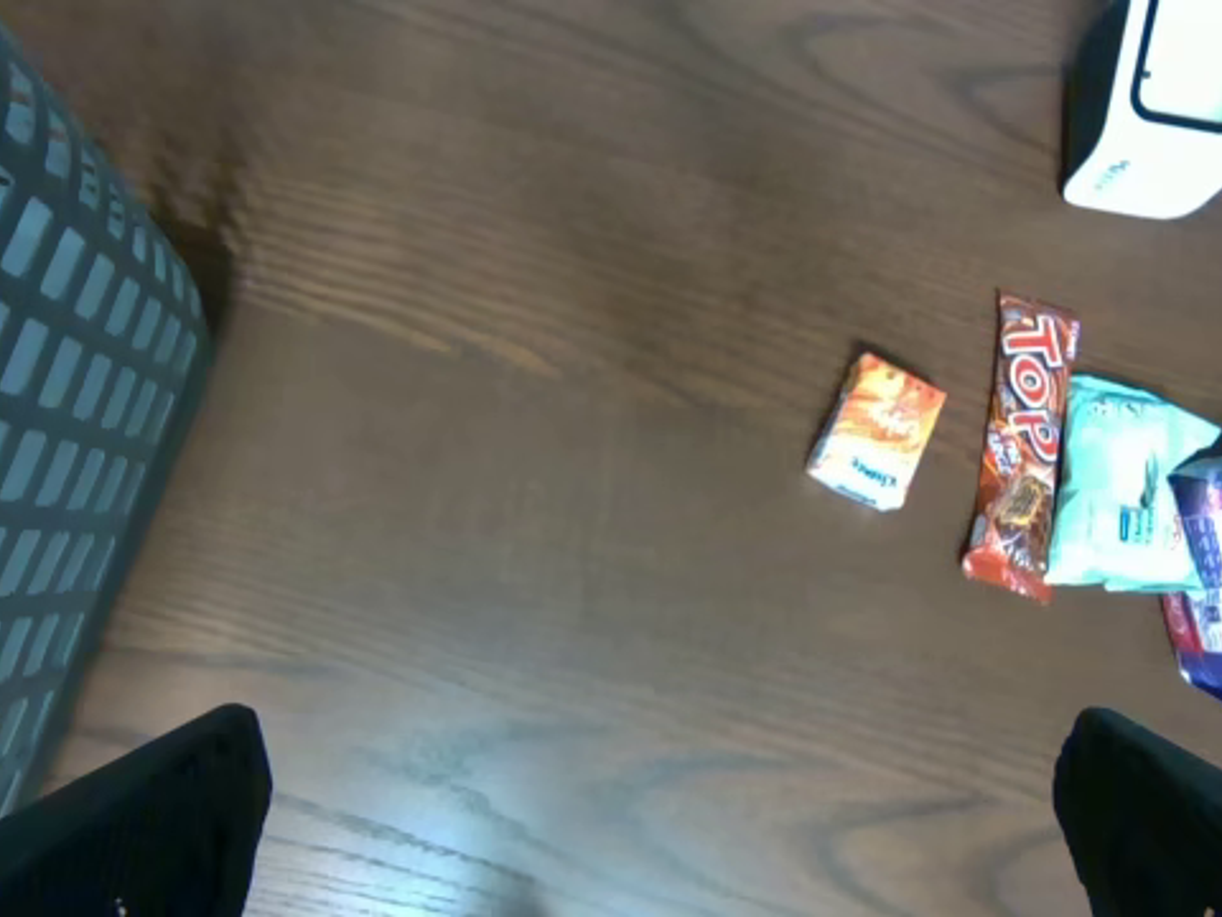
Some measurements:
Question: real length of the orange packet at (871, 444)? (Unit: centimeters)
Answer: 7.7cm.

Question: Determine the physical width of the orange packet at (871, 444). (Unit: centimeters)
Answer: 5.3cm.

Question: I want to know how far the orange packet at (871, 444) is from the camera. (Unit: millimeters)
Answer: 457mm.

